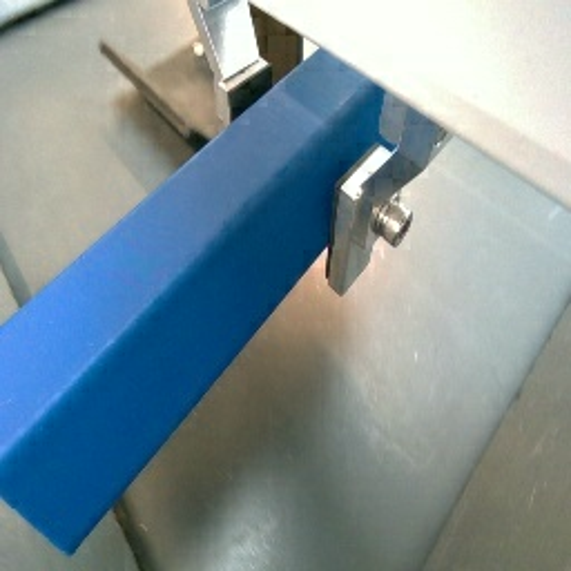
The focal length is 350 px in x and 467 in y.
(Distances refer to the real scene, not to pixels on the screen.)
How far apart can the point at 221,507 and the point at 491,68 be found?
15.3 cm

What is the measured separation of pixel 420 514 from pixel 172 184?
141mm

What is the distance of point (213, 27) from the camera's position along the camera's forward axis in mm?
130

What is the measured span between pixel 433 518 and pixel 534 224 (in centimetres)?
15.8

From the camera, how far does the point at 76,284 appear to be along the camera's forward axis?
92 millimetres

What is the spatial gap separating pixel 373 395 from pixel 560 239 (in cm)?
14.6

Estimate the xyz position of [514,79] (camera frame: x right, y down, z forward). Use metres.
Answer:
(0.034, -0.022, 0.050)

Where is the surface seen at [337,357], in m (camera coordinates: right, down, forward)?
(0.031, 0.029, 0.183)

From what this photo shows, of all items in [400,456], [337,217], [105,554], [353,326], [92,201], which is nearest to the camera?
[337,217]

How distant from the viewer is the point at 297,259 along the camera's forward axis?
0.123 meters

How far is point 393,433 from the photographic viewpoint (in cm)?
16.5

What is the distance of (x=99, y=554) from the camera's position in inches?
5.31

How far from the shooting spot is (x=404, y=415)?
6.62 inches

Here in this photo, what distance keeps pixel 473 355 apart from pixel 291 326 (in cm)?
9.6

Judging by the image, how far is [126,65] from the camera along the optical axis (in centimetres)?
25.1

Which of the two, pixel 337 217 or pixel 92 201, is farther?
pixel 92 201

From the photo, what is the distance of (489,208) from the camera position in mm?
225

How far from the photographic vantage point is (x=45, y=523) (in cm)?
8.5

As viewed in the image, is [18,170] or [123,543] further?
[18,170]

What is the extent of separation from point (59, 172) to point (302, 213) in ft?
0.750

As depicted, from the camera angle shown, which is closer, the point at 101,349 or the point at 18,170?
the point at 101,349

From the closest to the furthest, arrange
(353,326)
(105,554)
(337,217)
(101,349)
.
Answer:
(101,349) → (337,217) → (105,554) → (353,326)

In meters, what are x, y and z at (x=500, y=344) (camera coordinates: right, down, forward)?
(0.117, 0.024, 0.183)
